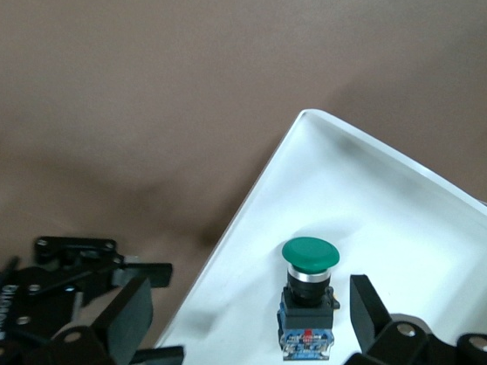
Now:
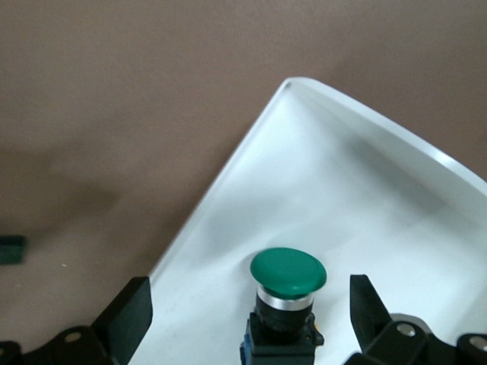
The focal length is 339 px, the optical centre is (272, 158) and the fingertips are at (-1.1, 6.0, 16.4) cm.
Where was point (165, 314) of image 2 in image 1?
[219, 289]
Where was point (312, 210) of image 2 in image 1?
[328, 208]
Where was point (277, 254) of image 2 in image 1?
[302, 242]
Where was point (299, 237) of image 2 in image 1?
[319, 229]
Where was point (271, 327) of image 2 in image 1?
[299, 295]
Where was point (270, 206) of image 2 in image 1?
[295, 206]
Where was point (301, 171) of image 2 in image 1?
[318, 178]
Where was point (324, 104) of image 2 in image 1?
[333, 128]
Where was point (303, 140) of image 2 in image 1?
[318, 154]
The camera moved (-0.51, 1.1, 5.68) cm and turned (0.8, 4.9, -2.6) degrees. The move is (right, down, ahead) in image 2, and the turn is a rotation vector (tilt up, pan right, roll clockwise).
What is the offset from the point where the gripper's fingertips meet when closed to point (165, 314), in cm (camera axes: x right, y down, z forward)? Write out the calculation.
Same point in image 1: (219, 289)
Lens distortion: small, but there's too little parallax to triangulate reliably
Depth by eye: about 18.2 cm
Right of the camera = (x - centre x) * depth / focal length = (165 - 272) * 18.2 / 339 = -5.7 cm
Down from the camera = (y - centre y) * depth / focal length = (314 - 158) * 18.2 / 339 = 8.4 cm
Offset = (right, down, depth) - fingertips = (-5.7, 8.4, 18.2) - (-1.1, 6.0, 16.4) = (-4.6, 2.4, 1.8) cm
Between the fingers? no
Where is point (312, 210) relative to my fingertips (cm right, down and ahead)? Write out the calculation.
Same point in image 1: (328, 208)
Lens distortion: small
With the camera's turn undone = (328, 208) rotated by (-0.8, -4.9, 2.6) degrees = (296, 214)
Disparity in x = 296 - 312 = -16 px
Pixels from centre = 296 - 272 = 24 px
Depth = (focal length * move right - pixels from centre * move ahead) / disparity = (339 * (-0.51) - 24 * 5.68) / (-16) = (-172.89 - 136.32) / (-16) = -309.21 / (-16) = 19.3 cm
Right of the camera = (x - centre x) * depth / focal length = (312 - 272) * 19.3 / 339 = 2.3 cm
Down from the camera = (y - centre y) * depth / focal length = (210 - 158) * 19.3 / 339 = 3.0 cm
Offset = (right, down, depth) - fingertips = (2.3, 3.0, 19.3) - (-1.1, 6.0, 16.4) = (3.4, -3.0, 2.9) cm
Between the fingers? no
